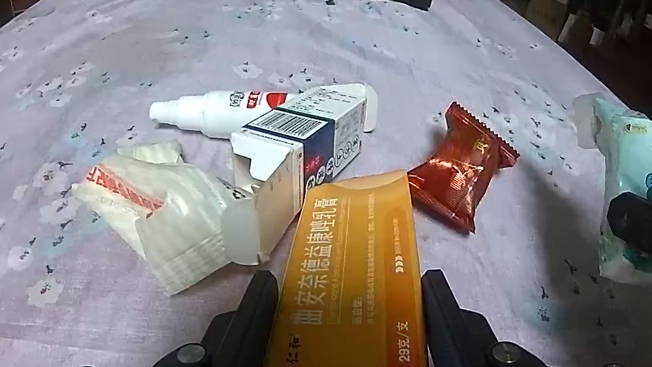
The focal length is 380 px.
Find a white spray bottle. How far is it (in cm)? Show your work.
Location: (212, 110)
Edge pixels: (221, 90), (221, 139)
Apparent size = 139 - 90 = 49 px
True size ≈ 3.0 cm
Distance from the camera = focal length * true size / apparent size = 380 * 3.0 / 49 = 23.3 cm
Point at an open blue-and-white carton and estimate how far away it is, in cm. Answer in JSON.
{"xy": [299, 147], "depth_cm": 16.2}
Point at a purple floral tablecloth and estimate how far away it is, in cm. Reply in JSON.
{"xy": [73, 67], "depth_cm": 29.6}
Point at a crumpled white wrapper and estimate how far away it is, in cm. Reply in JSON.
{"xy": [154, 212], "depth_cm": 13.8}
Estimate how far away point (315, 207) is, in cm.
15.7
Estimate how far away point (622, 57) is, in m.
2.278
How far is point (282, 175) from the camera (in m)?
0.152
